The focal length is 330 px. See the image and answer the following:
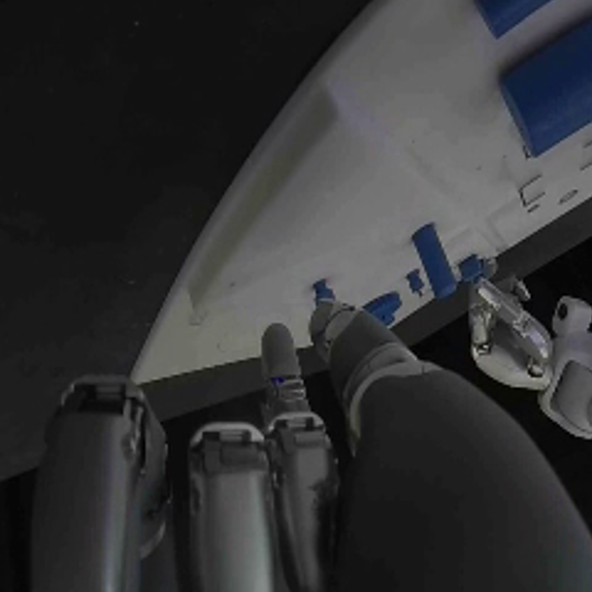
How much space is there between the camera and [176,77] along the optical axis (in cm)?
8.8

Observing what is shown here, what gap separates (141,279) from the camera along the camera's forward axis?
0.153m

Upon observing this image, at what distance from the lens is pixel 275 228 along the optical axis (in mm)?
135

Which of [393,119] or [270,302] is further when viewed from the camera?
[270,302]

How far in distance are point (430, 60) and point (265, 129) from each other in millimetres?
60

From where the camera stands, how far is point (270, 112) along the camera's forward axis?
4.34 inches

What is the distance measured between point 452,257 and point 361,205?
0.192 meters

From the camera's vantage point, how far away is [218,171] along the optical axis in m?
0.123

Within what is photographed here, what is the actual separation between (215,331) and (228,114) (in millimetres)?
145

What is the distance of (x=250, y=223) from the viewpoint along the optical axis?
0.417ft

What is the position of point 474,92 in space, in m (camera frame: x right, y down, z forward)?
(0.072, -0.075, 0.124)

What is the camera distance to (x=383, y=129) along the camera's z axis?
12.9 centimetres

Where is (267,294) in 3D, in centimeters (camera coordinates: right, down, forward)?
(-1.6, -0.1, 18.5)

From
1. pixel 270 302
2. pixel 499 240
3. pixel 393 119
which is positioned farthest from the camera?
pixel 499 240

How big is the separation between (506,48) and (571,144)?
0.089m

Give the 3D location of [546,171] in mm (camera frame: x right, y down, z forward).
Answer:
(151, -73, 169)

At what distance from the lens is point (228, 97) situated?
100 millimetres

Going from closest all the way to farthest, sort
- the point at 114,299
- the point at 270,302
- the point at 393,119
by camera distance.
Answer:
the point at 393,119 → the point at 114,299 → the point at 270,302

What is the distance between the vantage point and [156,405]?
306 millimetres

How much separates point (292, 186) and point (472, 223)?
19.9 cm

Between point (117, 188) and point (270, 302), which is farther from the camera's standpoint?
point (270, 302)

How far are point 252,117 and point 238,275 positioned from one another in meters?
0.059
